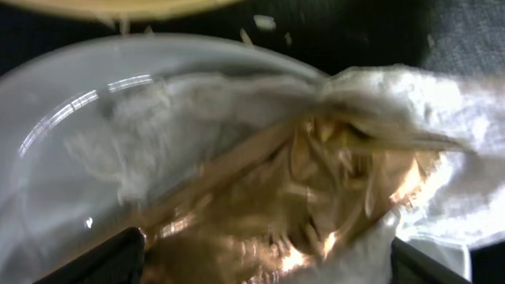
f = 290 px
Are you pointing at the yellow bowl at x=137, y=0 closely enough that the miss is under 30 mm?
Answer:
no
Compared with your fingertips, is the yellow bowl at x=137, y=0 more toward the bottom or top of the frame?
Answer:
top
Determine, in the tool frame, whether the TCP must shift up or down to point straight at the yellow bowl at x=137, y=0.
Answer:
up
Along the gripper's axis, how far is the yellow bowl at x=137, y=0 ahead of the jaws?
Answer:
approximately 20 mm
